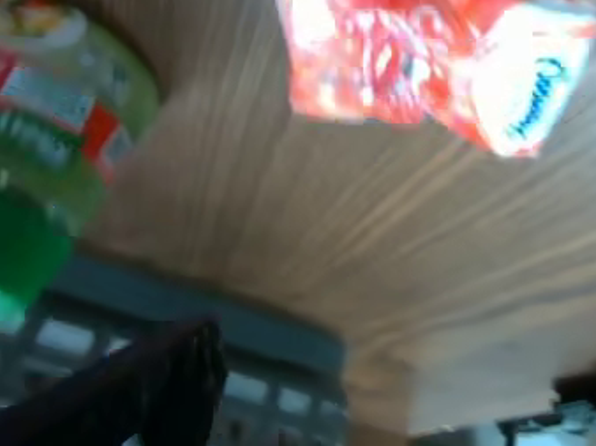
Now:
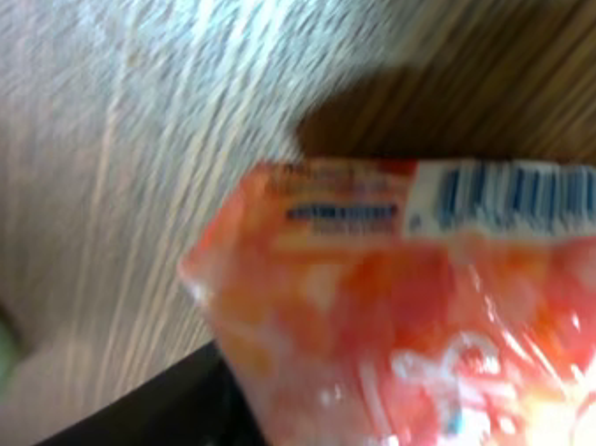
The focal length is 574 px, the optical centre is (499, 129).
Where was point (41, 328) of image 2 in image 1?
[175, 76]
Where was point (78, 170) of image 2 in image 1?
out of view
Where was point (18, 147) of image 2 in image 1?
out of view
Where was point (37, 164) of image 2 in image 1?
out of view
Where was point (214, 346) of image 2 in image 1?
on the gripper
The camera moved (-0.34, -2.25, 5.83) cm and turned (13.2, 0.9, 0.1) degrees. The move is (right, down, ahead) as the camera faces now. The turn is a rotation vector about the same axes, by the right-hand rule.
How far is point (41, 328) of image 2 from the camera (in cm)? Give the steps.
In image 1: (175, 76)
Lens distortion: too large to triangulate
Estimated depth ≈ 14.5 cm
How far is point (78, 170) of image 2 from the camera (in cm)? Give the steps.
In image 1: out of view, so can't triangulate
Estimated depth ≈ 10.3 cm
